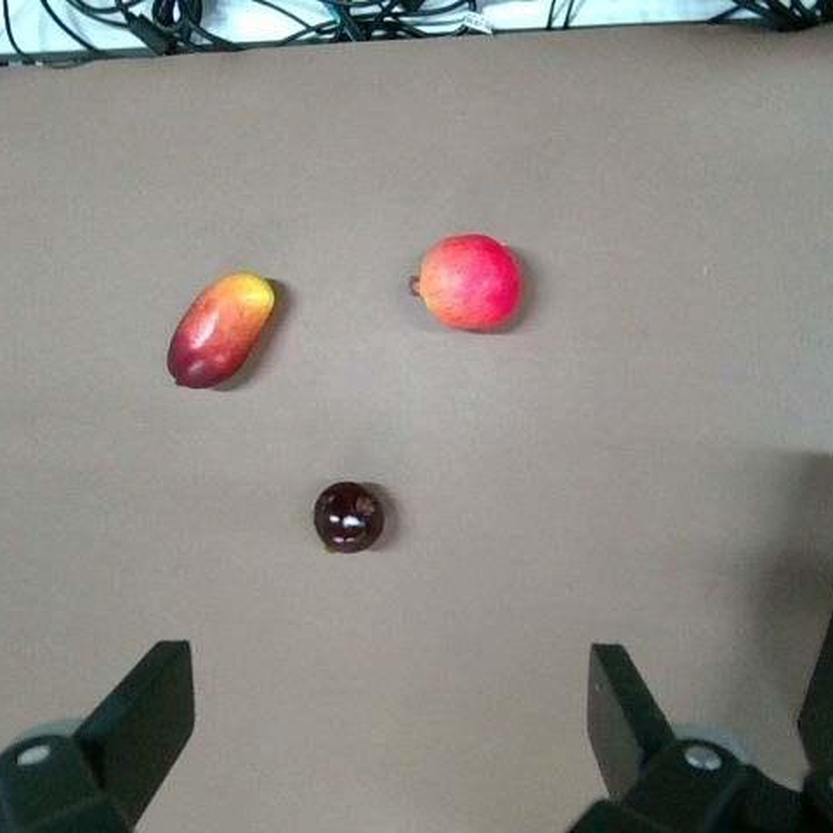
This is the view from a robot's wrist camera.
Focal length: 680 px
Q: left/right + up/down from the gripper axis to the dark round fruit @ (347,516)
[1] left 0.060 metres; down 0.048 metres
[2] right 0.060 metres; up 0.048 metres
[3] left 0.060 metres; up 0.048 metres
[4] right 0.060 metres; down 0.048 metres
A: 1
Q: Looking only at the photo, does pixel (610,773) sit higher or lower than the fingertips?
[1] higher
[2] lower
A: 2
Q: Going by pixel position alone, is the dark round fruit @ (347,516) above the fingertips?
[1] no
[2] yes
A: 2
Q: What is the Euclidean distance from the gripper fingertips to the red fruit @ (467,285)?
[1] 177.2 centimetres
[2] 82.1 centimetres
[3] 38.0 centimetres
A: 3
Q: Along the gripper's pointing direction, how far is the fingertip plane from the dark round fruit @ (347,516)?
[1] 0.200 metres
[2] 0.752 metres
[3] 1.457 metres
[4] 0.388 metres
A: 4
